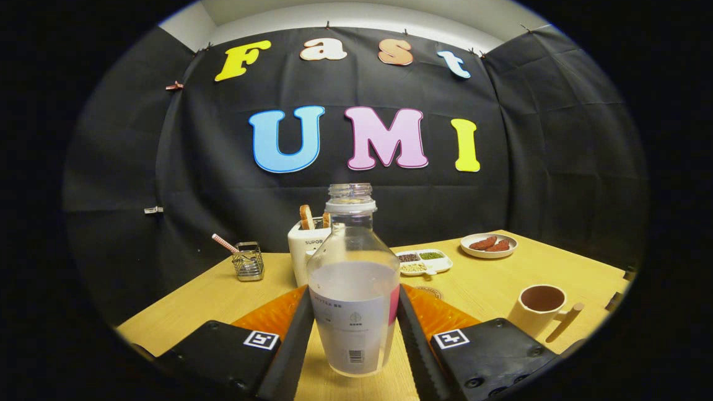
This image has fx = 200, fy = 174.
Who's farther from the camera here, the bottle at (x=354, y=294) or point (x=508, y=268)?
I'd go with point (x=508, y=268).
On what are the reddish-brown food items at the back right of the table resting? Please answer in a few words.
On a white plate
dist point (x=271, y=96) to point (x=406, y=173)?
The distance is about 682 millimetres.
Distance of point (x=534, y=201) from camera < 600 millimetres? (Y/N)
N.
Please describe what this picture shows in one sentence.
A gripper holds a clear plastic bottle above a light wooden table bearing a toaster, a mug, a plate of food and other small items, in front of a black curtain decorated with colourful letters reading "Fast UMI".
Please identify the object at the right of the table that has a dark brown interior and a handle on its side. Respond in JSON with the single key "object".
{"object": "mug"}
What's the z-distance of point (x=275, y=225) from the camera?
Looks like 717 millimetres.
